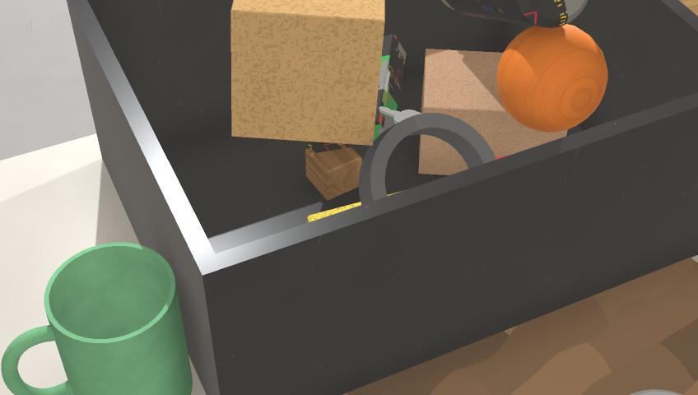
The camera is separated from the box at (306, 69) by 67 cm.
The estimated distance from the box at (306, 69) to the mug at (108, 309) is 21 cm.
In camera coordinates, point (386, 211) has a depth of 59 cm.
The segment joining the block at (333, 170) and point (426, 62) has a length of 12 cm.
